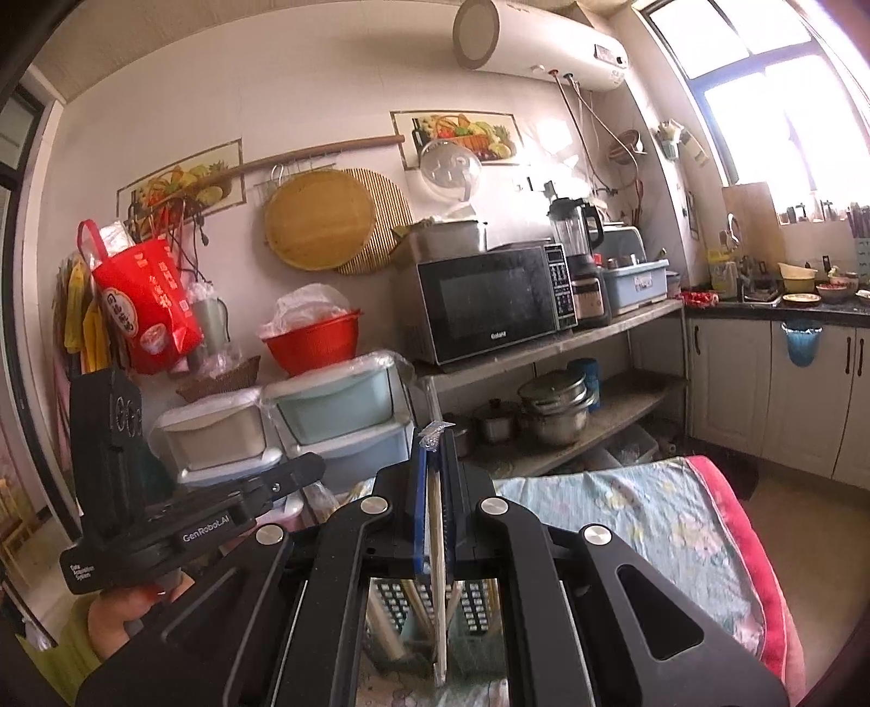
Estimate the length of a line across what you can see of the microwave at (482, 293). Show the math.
Physical size: about 25.7 cm
Opposite edges: (475, 254), (492, 350)
Size in pixels = sqrt((492 - 475)^2 + (350 - 254)^2) = 97 px
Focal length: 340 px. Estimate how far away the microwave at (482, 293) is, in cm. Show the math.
Depth = focal length * physical size / size in pixels = 340 * 25.7 / 97 = 90.1 cm
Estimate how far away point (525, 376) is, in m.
1.311
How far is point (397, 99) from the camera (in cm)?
106.6
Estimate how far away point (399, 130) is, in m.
1.087
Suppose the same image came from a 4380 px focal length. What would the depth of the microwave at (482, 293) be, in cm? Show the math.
Depth = focal length * physical size / size in pixels = 4380 * 25.7 / 97 = 1160.5 cm
